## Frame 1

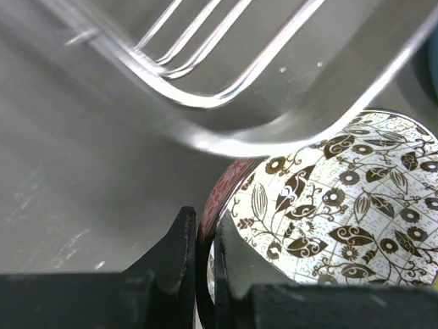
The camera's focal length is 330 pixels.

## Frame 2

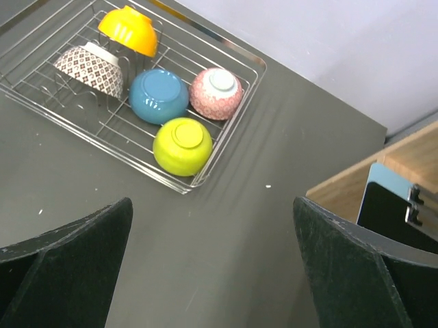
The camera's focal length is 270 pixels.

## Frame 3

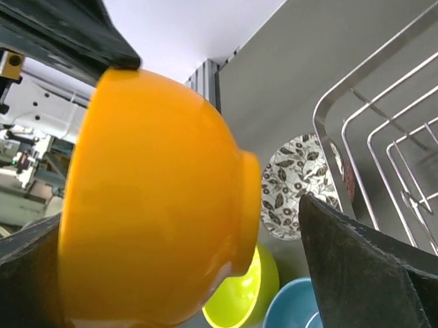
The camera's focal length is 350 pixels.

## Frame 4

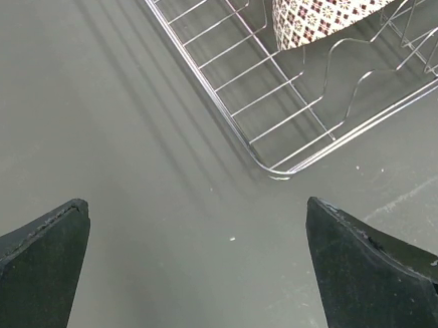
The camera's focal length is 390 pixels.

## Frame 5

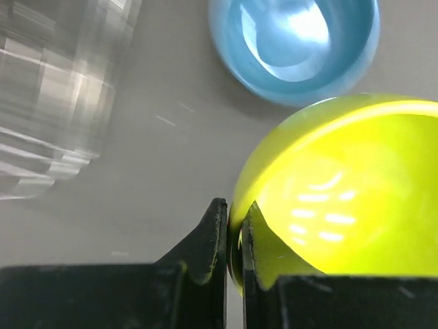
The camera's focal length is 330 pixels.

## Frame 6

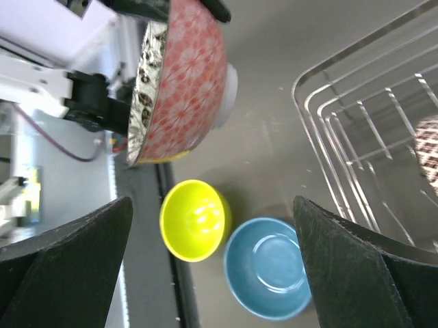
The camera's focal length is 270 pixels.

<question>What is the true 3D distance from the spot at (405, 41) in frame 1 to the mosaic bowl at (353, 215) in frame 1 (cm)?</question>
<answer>9.9 cm</answer>
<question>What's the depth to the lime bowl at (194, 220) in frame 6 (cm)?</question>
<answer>41.4 cm</answer>
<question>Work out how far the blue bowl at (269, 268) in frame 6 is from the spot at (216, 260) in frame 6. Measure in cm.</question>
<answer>8.8 cm</answer>
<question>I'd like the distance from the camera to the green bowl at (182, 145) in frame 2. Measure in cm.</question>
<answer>45.2 cm</answer>
